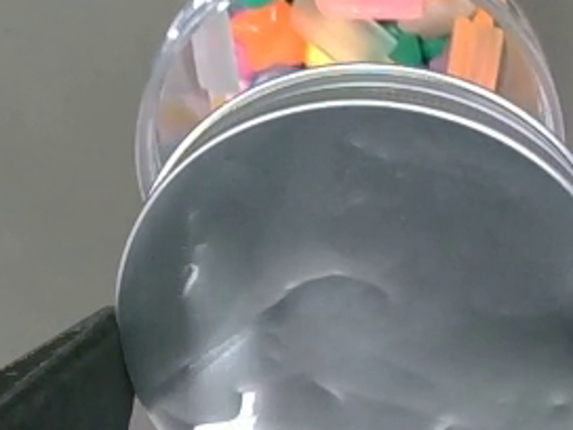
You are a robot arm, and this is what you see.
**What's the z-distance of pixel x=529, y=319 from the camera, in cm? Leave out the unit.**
12.5

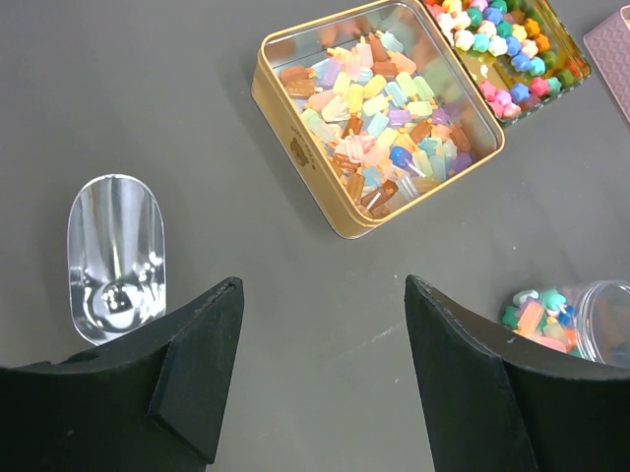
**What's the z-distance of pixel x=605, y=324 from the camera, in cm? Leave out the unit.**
29.5

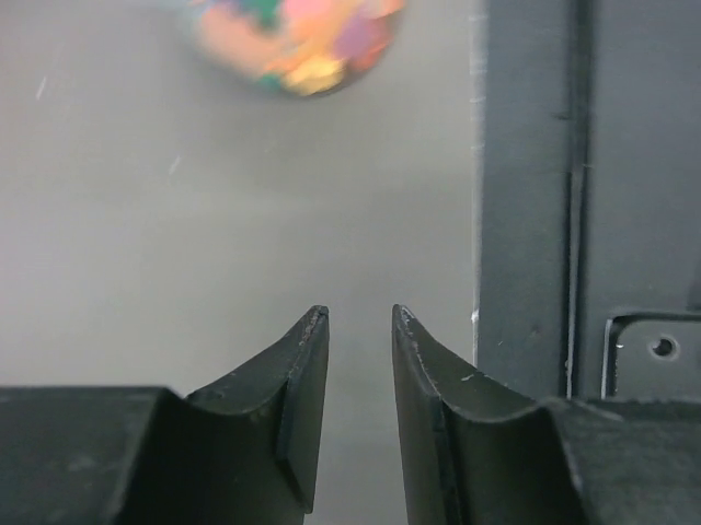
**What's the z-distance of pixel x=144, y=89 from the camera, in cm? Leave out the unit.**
20.6

